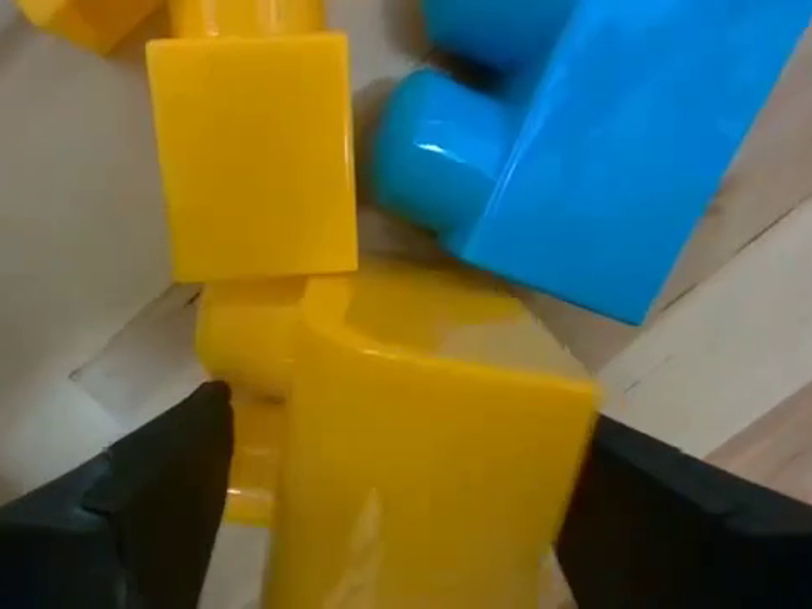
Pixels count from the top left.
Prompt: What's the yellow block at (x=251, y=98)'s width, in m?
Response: Approximately 0.030 metres

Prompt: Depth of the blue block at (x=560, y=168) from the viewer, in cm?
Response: Approximately 9.2 centimetres

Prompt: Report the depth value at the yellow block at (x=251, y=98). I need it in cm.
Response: Approximately 8.3 centimetres

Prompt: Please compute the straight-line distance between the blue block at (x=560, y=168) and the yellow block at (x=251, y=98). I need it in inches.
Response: Approximately 2.1 inches

